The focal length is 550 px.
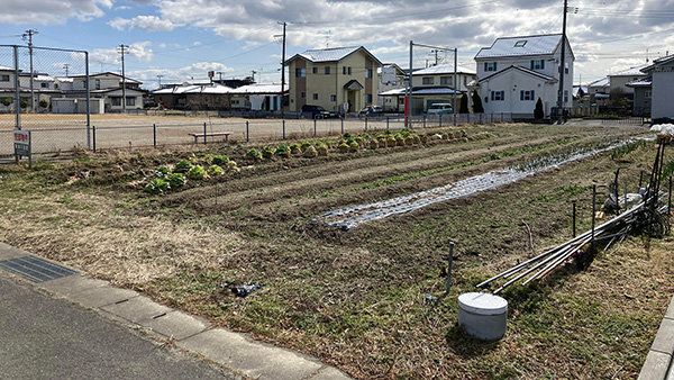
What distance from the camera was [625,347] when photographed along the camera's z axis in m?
4.90

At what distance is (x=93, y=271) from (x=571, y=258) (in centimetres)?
618

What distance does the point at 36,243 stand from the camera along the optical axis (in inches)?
332

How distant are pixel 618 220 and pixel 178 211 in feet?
25.2

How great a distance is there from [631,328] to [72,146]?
18912 millimetres

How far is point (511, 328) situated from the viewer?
17.2ft

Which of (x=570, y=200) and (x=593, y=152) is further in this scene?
(x=593, y=152)

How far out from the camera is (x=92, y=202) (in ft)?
37.6

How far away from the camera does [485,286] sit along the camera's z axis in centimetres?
614

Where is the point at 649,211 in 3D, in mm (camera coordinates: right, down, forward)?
(5010, 351, 8773)

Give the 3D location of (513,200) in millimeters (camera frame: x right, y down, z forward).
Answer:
(3679, 222, 11391)

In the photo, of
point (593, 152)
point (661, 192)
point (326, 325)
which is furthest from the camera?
point (593, 152)

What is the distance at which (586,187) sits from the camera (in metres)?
12.8

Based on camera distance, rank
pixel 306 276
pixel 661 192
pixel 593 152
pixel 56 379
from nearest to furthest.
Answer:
pixel 56 379 → pixel 306 276 → pixel 661 192 → pixel 593 152

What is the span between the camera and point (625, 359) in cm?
470

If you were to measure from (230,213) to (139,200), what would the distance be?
107 inches

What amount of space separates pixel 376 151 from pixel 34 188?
11.8m

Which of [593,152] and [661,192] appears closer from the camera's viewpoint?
[661,192]

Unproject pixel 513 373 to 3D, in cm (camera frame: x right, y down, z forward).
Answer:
(144, 149, 446)

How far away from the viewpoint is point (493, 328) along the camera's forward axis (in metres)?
4.93

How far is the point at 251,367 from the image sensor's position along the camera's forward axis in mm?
4641

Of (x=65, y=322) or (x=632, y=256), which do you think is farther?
(x=632, y=256)

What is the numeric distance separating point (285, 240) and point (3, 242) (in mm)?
4435
